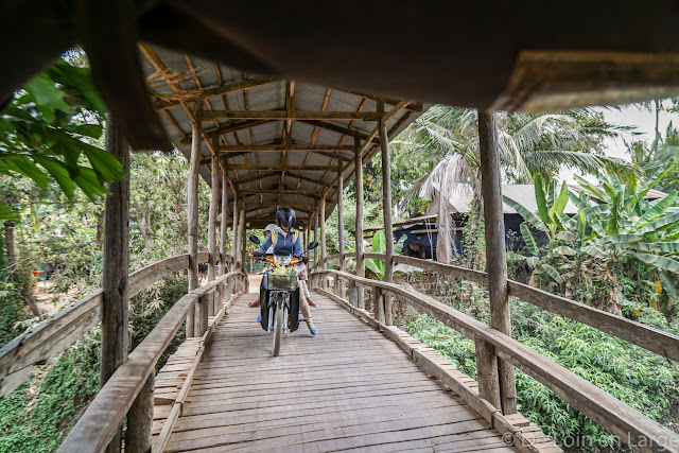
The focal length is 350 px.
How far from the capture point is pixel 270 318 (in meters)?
3.88

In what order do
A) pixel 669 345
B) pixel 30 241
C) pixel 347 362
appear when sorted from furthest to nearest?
pixel 30 241 > pixel 347 362 > pixel 669 345

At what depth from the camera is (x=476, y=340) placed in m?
2.42

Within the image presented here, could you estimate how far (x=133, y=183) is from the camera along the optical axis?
334 inches

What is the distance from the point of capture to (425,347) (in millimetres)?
3459

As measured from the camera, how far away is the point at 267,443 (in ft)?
6.69

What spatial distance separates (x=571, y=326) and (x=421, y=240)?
750 cm

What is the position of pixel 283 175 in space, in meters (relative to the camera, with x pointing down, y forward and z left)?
(-1.39, 9.55, 1.52)

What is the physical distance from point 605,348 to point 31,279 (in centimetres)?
1008

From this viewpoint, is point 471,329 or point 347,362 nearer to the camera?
point 471,329

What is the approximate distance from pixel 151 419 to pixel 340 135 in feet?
20.9

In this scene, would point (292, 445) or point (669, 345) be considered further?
point (292, 445)

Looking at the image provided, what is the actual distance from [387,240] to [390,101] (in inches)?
82.4

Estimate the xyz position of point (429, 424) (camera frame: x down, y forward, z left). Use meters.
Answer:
(1.27, 2.25, -0.57)

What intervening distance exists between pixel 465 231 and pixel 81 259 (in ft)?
29.7

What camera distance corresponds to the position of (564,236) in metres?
6.83

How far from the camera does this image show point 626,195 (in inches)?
271

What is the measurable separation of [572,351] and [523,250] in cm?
538

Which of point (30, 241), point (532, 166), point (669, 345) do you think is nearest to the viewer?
point (669, 345)

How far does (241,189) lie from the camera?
10633mm

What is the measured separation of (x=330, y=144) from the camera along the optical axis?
7.85m

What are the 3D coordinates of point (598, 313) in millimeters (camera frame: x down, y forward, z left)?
(420, 1689, -1251)
